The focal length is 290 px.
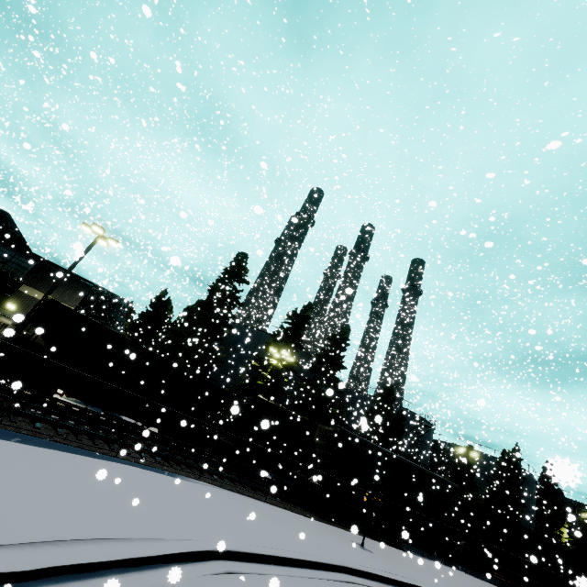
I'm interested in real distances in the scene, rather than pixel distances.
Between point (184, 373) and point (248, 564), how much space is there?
10.9 meters

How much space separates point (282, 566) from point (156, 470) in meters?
7.39

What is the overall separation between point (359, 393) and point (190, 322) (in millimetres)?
26526

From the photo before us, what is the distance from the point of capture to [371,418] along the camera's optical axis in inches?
1468

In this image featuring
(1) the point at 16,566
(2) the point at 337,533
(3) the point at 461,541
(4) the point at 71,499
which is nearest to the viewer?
(1) the point at 16,566

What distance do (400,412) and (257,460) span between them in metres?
22.7

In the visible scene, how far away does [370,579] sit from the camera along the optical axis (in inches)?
400

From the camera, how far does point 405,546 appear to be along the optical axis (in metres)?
19.2

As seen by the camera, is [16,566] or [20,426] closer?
[16,566]

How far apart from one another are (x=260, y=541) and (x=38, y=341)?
20.9m

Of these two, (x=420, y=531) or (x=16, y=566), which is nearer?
(x=16, y=566)

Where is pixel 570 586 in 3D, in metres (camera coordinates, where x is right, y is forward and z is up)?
(21.85, 23.19, -23.15)

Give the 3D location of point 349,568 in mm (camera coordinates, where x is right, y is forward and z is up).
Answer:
(1868, 9719, -9096)

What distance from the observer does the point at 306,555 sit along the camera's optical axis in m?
8.81

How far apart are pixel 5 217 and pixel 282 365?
26.9 m

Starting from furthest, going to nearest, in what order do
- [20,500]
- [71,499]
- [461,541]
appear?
1. [461,541]
2. [71,499]
3. [20,500]

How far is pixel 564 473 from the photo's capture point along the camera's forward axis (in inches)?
70.9

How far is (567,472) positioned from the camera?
5.89 feet

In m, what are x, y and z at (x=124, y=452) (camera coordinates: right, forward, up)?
(-5.16, 8.95, -4.85)

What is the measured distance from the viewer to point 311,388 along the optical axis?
30391 millimetres

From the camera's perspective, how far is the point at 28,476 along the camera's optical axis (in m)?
6.08

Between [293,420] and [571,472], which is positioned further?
[293,420]

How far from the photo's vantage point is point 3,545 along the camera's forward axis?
151 inches
